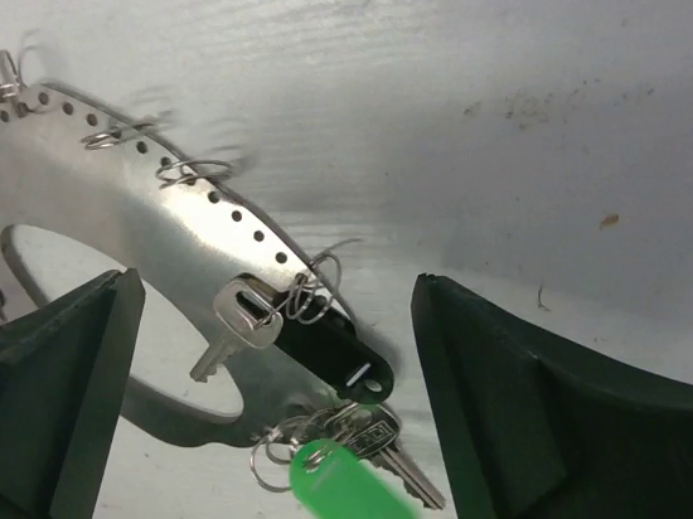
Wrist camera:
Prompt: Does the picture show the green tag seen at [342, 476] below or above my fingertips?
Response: below

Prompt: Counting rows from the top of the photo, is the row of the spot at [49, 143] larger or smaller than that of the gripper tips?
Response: smaller

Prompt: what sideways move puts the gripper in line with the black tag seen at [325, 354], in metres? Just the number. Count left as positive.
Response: -0.016

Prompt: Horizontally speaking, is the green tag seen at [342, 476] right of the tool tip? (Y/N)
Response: Y

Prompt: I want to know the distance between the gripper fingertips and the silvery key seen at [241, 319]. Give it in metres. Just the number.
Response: 0.047

